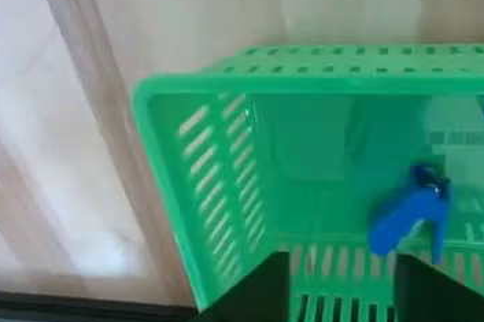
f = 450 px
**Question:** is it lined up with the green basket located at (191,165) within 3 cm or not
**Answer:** no

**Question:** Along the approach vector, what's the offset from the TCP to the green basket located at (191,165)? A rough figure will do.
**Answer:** 3 cm.

